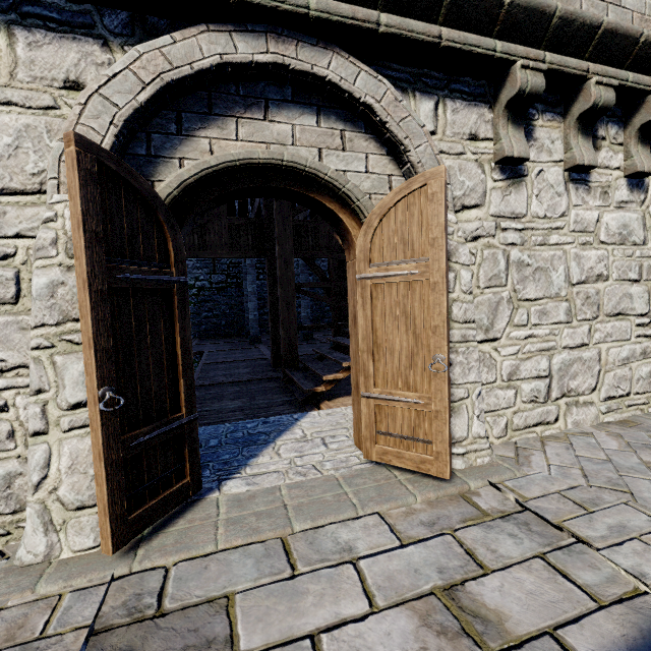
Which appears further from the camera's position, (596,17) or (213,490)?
(596,17)

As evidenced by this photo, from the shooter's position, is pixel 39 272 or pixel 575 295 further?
pixel 575 295

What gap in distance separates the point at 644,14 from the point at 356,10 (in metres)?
3.39

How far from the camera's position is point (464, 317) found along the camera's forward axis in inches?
124

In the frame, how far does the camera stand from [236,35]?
253 centimetres

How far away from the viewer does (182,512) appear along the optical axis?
266 centimetres

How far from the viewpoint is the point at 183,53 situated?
7.98 ft

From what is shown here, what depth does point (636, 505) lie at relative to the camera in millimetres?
2523

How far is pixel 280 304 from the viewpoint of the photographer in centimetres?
693

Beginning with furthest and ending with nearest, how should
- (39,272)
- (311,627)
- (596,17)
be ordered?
(596,17) → (39,272) → (311,627)

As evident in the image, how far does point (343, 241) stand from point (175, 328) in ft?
6.20

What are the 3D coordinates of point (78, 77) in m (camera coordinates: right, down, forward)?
(-1.80, -1.81, 2.38)

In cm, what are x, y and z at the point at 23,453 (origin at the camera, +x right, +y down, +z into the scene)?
(-222, 94, 239)

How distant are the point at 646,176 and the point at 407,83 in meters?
3.37

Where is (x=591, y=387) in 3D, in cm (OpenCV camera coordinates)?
(334, 77, 409)

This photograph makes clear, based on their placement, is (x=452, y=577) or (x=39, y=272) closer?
(x=452, y=577)

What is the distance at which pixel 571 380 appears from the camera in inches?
157

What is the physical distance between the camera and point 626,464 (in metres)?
3.13

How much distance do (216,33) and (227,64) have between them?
0.70 feet

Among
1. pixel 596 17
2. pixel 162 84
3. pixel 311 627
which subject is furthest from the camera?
pixel 596 17

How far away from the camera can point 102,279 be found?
6.75 ft

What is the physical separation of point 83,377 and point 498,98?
14.9ft

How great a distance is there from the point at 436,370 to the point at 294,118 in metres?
2.56
